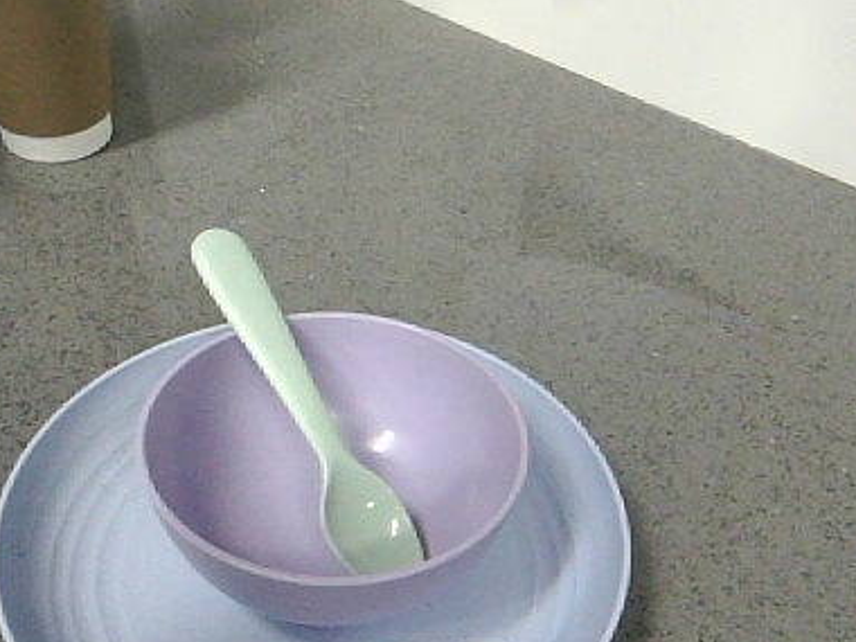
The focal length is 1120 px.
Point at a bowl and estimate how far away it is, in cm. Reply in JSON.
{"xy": [426, 413], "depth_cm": 43.5}
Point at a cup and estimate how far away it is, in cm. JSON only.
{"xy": [30, 3], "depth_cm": 51.9}
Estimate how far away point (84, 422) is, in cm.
41.9
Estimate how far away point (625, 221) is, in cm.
59.4
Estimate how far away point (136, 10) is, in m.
0.726
